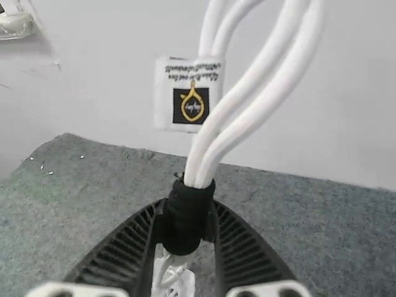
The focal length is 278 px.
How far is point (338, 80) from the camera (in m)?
0.33
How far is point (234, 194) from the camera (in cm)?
45.6
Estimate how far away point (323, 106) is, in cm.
36.1
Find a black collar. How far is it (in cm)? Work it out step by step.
Location: (183, 225)
Endpoints: (163, 210), (206, 220)
Apparent span = sqrt((206 - 163)^2 + (220 - 210)^2) = 44 px
Real span ≈ 1.9 cm
Distance from the camera = focal length * real span / apparent span = 278 * 1.9 / 44 = 12.0 cm
